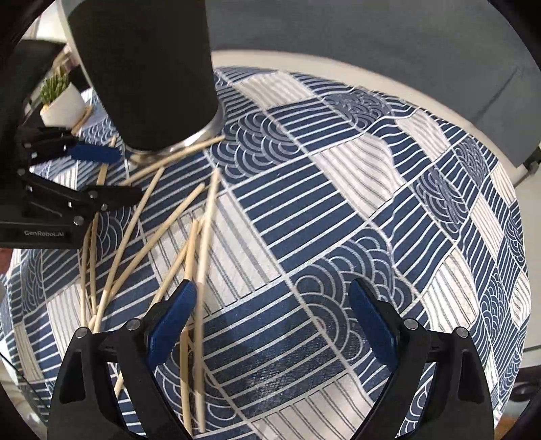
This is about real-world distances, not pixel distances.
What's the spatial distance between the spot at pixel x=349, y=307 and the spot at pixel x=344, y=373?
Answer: 4.6 cm
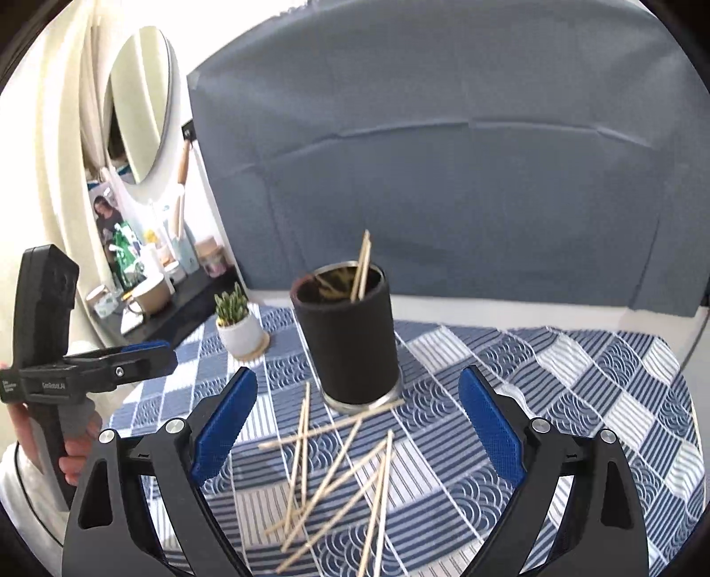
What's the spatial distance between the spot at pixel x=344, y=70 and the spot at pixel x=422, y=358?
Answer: 47.7 cm
